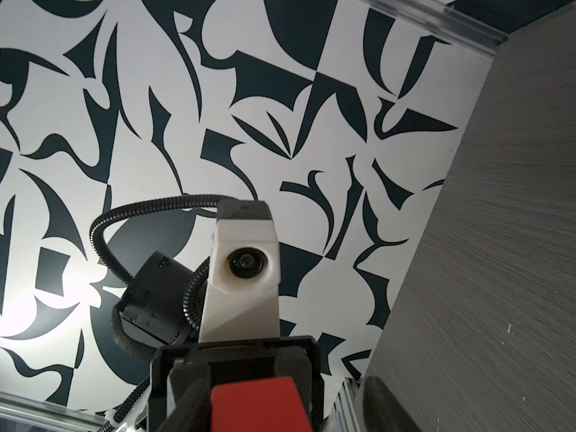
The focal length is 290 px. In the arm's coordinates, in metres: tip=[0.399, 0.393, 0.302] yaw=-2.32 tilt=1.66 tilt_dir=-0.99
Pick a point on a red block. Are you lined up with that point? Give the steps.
Red block: at (260, 427)
Going straight down, the gripper lands at: (299, 392)
Error right in the picture ≈ -0.007 m
Error up in the picture ≈ -0.009 m
Picture right, in the arm's axes = (cos(yaw), sin(yaw)) = (cos(-2.32), sin(-2.32)) = (-0.681, -0.732)
Picture up, in the arm's axes = (-sin(yaw), cos(yaw)) = (0.732, -0.681)
Move = error right × picture right + error up × picture up = -0.007 × (-0.681, -0.732) + (-0.009) × (0.732, -0.681) = (-0.002, 0.011) m
New position = tip + move = (0.399, 0.393) + (-0.002, 0.011) = (0.397, 0.404) m
Distance to move = √((-0.002)² + 0.011²) = 0.011 m
Lined up (within 0.02 m)? 0.011 < 0.02, so yes
